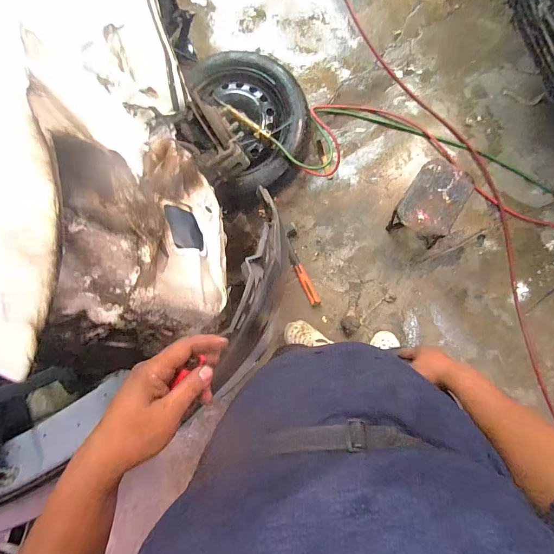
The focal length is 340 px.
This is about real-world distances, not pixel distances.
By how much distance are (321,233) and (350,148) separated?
15.51 inches

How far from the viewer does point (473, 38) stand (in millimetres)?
1308

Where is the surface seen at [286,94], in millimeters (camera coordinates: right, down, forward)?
(42, -752, 1351)

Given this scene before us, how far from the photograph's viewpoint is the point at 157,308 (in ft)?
1.892

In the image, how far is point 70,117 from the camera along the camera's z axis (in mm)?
465

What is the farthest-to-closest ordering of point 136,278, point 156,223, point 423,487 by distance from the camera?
1. point 156,223
2. point 136,278
3. point 423,487

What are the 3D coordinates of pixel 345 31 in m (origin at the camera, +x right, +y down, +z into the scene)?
(0.307, -1.092, 1.432)

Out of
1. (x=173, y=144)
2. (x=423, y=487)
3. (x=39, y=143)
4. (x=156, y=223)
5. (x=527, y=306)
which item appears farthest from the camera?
(x=527, y=306)

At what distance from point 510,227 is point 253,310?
112.2 centimetres

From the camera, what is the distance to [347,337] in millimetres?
1335

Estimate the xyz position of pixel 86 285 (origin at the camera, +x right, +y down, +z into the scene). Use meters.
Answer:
(-0.276, 0.011, 0.511)

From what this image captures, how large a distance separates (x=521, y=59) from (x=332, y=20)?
2.641 feet

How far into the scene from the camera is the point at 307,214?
4.726 ft

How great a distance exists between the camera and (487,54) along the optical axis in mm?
1286

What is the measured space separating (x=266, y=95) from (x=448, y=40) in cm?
80.9

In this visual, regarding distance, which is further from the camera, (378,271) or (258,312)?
(378,271)

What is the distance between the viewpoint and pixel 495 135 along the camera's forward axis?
4.317 feet

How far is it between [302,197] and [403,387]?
1208 mm

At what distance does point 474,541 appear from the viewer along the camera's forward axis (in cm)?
19.1

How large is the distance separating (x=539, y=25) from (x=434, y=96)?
0.431m

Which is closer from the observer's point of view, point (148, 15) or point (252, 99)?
point (148, 15)

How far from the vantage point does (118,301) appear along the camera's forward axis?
1.721 feet

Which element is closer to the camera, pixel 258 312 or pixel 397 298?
pixel 258 312
